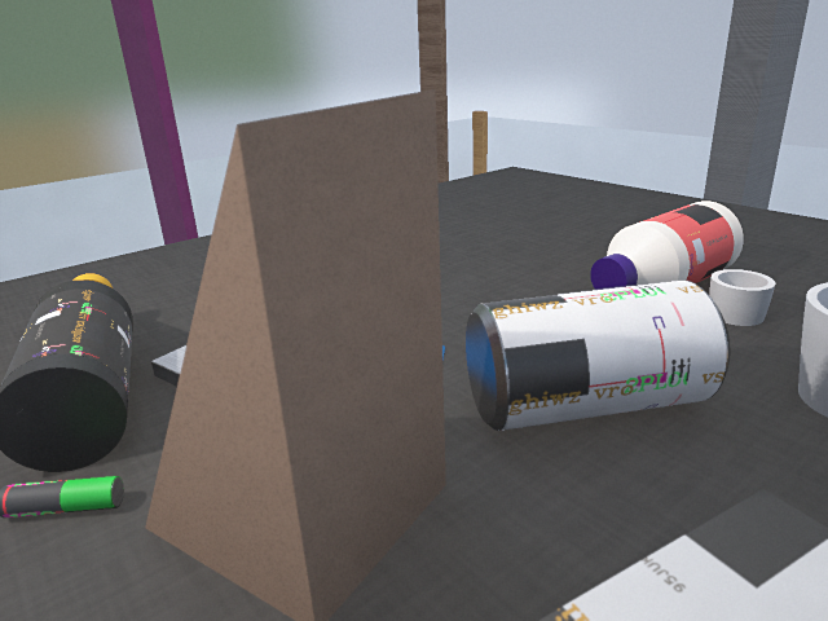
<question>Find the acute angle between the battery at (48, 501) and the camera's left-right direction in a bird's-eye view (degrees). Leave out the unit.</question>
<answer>5</answer>
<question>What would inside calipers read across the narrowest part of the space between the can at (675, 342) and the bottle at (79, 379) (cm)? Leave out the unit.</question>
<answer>18</answer>
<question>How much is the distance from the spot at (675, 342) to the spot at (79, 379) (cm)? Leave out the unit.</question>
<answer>29</answer>
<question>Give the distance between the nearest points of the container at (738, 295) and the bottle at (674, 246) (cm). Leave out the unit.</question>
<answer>1</answer>
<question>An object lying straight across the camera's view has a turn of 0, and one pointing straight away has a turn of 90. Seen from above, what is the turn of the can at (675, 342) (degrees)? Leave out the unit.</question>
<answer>10</answer>
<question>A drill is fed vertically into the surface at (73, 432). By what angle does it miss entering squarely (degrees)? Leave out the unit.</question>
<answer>90</answer>
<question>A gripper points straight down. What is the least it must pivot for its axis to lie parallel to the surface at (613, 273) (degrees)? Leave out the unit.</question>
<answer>0</answer>
